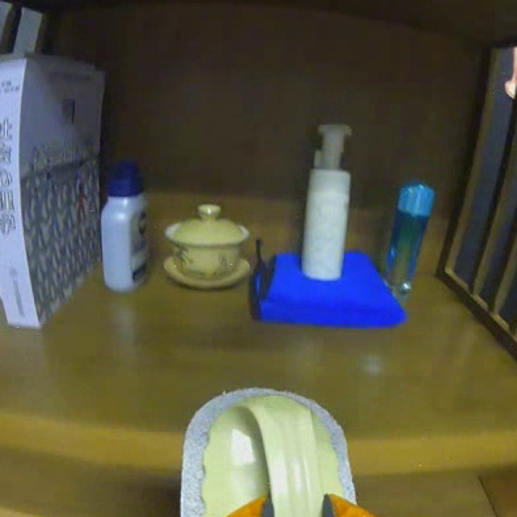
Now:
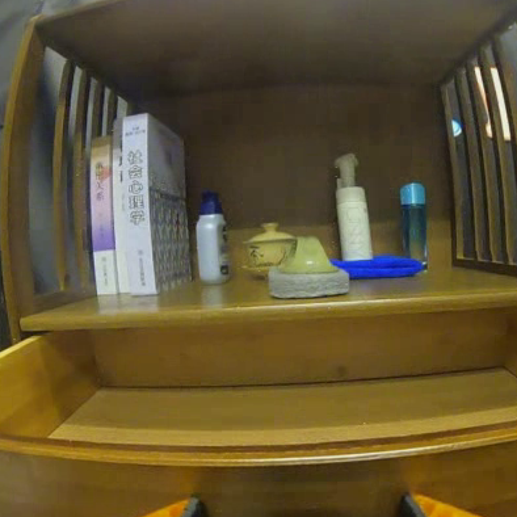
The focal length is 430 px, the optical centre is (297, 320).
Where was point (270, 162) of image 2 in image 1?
[227, 107]
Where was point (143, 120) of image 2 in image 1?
[20, 69]
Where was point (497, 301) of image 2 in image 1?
[487, 455]
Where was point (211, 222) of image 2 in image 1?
[124, 210]
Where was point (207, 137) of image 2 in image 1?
[145, 62]
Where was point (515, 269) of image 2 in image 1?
out of view
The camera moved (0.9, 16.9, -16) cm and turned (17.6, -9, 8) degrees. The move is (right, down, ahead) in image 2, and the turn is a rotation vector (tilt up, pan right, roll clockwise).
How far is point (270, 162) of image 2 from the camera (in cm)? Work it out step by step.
Match in image 1: (227, 107)
Lens distortion: too large to triangulate
Depth by eye ≈ 65.1 cm
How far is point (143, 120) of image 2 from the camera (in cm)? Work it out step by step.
Match in image 1: (20, 69)
Lens distortion: too large to triangulate
Depth by eye ≈ 44.0 cm
